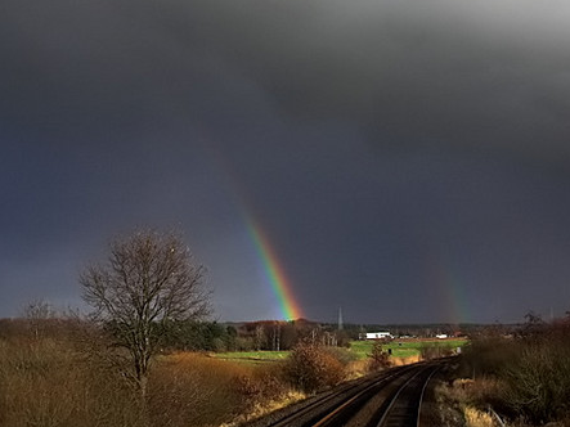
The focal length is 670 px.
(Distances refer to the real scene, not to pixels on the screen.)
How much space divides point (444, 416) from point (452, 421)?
1.73 m

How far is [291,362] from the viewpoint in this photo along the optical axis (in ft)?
153

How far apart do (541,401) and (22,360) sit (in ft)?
67.4

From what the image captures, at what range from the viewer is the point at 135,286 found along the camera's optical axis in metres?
24.9

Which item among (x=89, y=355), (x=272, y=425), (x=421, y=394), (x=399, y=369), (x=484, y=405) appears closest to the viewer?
(x=89, y=355)

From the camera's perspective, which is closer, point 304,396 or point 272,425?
point 272,425

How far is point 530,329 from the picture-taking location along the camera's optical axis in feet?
110

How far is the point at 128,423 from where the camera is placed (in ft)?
57.3

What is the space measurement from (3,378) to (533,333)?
24880mm

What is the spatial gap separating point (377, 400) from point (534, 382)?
10.1 metres

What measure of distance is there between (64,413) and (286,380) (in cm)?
2995

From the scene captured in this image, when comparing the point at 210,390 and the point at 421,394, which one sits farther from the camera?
the point at 421,394

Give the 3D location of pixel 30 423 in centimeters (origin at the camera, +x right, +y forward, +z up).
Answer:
(-532, 1452, -441)

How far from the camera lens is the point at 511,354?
1388 inches

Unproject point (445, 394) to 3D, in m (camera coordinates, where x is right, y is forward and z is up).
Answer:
(9.70, 40.40, -10.85)

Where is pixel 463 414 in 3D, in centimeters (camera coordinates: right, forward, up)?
(790, 2963, -886)

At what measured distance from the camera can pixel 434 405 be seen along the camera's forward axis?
110ft

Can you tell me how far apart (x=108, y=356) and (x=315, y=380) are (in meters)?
25.4

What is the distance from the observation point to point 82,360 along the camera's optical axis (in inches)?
754

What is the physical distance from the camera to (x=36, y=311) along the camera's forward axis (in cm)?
2773

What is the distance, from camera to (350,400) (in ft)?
118

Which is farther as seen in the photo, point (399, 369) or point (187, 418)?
point (399, 369)

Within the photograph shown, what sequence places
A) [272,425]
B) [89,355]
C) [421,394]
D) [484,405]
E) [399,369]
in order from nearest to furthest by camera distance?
[89,355]
[272,425]
[484,405]
[421,394]
[399,369]
